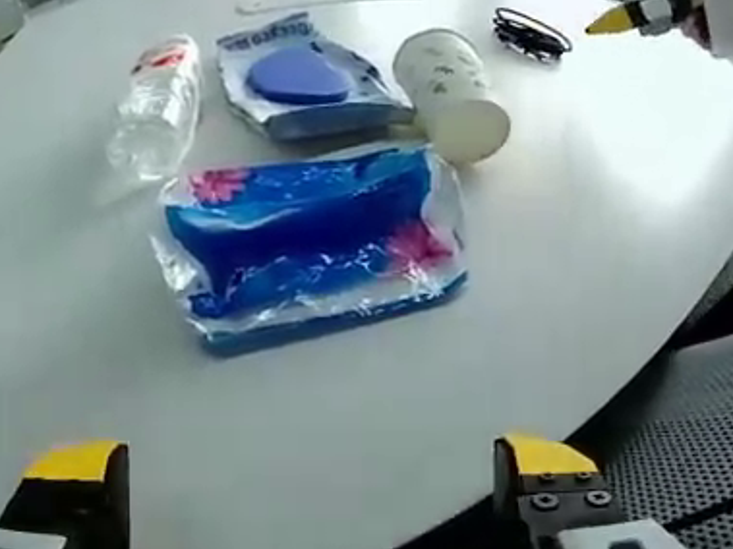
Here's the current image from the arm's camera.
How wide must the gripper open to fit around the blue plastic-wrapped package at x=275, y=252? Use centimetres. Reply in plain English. The blue plastic-wrapped package at x=275, y=252 has a width of 14.4cm.
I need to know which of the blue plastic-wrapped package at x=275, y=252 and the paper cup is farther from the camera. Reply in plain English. In terms of distance to the camera, between the blue plastic-wrapped package at x=275, y=252 and the paper cup the larger belongs to the paper cup.
